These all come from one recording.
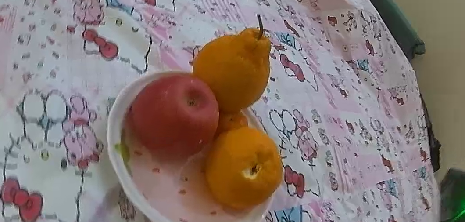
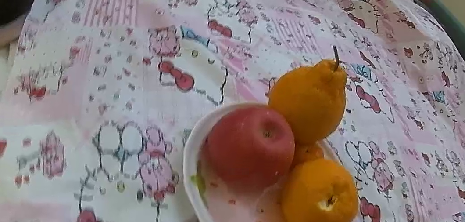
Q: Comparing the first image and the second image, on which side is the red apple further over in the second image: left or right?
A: Right.
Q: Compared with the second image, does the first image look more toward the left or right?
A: Right.
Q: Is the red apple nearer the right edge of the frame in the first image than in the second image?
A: No.
